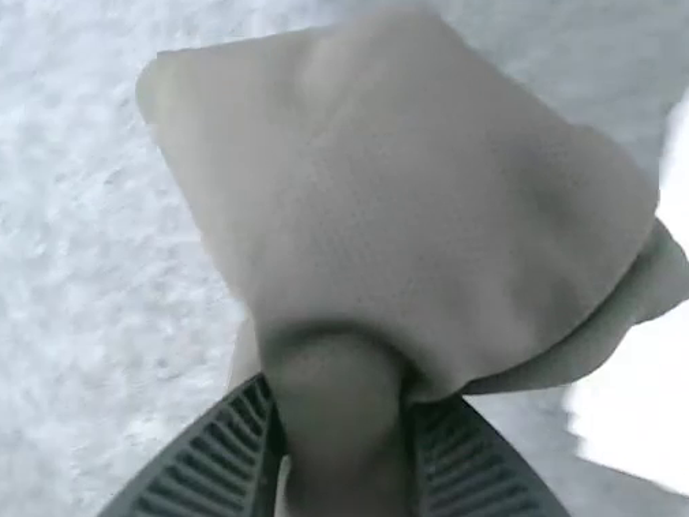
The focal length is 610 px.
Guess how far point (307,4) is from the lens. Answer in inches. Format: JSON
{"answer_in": 10.1}
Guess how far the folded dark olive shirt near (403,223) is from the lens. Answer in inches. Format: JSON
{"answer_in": 4.3}
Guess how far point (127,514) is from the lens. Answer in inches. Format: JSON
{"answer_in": 3.4}
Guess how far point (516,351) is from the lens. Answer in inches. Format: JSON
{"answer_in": 4.8}
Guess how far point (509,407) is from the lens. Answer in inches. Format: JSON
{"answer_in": 10.0}
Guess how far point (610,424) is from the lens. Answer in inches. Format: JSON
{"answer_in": 9.7}
